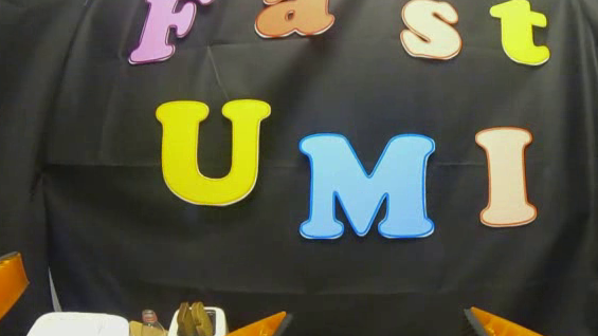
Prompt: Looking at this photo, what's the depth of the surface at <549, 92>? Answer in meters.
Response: 0.803 metres

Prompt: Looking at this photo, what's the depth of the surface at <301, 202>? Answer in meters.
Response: 0.877 metres

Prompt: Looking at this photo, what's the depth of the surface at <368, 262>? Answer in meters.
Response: 0.838 metres

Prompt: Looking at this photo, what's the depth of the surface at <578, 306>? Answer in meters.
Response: 0.635 metres

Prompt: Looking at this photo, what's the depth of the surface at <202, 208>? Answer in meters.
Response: 0.912 metres

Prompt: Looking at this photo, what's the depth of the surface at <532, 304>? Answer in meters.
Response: 0.715 metres

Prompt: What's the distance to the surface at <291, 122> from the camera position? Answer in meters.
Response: 0.902 metres

